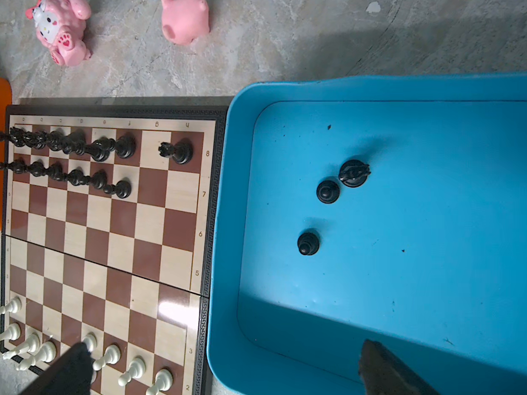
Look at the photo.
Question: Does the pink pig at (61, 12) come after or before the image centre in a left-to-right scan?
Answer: Before

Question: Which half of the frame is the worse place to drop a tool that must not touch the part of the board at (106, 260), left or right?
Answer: Left

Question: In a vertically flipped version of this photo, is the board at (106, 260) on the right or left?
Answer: Left

